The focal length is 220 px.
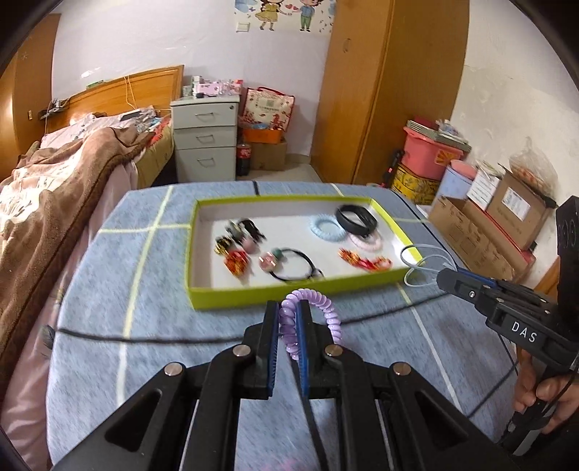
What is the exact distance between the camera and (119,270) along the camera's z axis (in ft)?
0.687

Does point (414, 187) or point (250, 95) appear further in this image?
point (250, 95)

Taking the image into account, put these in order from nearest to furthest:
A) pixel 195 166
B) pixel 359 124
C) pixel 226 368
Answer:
pixel 226 368 → pixel 359 124 → pixel 195 166

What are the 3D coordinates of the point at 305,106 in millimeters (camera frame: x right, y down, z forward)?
(156, -1114, 1482)

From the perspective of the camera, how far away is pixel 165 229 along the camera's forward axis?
0.890 feet

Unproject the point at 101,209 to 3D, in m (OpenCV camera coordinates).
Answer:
(-0.515, -0.111, 0.458)

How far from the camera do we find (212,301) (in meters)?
0.191

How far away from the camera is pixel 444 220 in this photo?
62.8 centimetres

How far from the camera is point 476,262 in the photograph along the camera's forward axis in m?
0.510

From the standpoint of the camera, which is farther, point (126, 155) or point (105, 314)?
point (126, 155)

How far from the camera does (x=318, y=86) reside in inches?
53.89

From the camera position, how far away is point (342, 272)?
256 mm

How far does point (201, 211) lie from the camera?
0.936ft

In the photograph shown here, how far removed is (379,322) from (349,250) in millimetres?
108

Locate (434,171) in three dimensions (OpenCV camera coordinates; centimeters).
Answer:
(73.2, -38.5, 87.2)

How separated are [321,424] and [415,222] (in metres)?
0.375

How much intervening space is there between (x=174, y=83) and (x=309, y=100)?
102.9 cm

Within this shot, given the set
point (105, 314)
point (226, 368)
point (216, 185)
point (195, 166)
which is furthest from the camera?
point (195, 166)

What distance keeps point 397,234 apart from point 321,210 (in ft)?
0.393

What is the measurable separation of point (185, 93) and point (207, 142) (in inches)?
21.38

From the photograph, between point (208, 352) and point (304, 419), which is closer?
point (304, 419)

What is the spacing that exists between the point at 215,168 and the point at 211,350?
4.276 feet

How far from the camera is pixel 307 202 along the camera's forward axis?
0.322 meters
